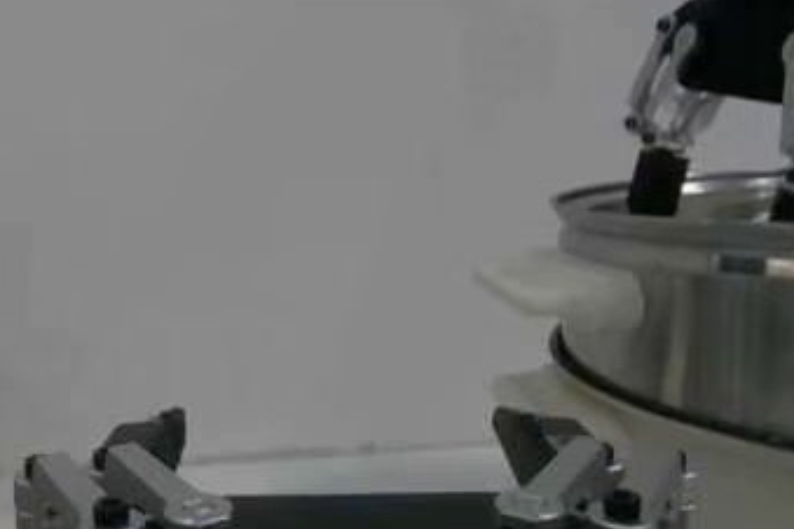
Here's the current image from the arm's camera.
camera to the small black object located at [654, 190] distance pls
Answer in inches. 13.9 in.
